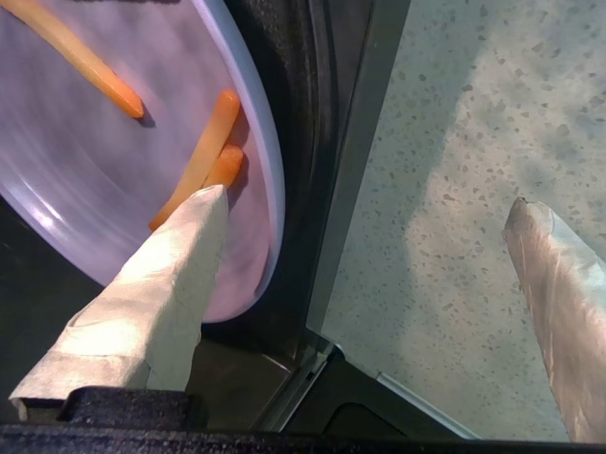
<question>Now determine: pixel x=461, y=427 or pixel x=601, y=122, which is farther from the camera?</question>
<answer>pixel x=461, y=427</answer>
<question>Now determine: pixel x=405, y=408 or pixel x=47, y=128, which is farther from the camera?</question>
<answer>pixel x=405, y=408</answer>
<question>Now determine: pixel x=524, y=236 or pixel x=420, y=321, which is farther from the camera?</question>
<answer>pixel x=420, y=321</answer>
<question>Depth estimate for pixel x=563, y=201, please.</question>
<answer>approx. 15.0 centimeters</answer>
<question>What distance separates pixel x=47, y=128 from pixel x=420, y=321?</question>
<answer>approx. 22.6 centimeters</answer>
<question>how far is pixel x=461, y=427 from pixel x=601, y=122 in real life</question>
<answer>approx. 20.6 centimeters</answer>
<question>Please determine how far apart pixel x=524, y=236 and pixel x=563, y=201 are.</question>
<answer>approx. 5.9 centimeters</answer>
